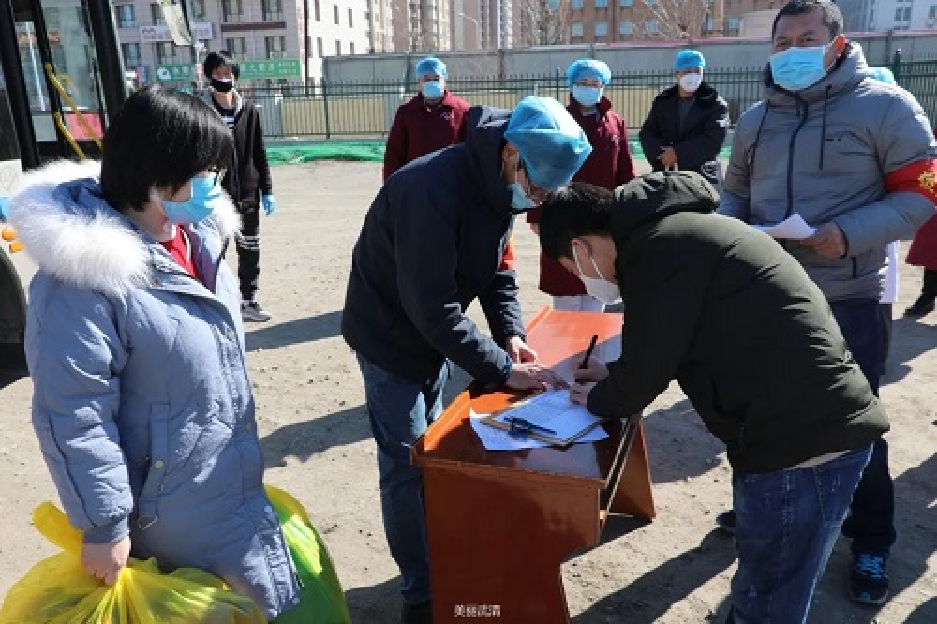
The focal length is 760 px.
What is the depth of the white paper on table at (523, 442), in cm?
205.1
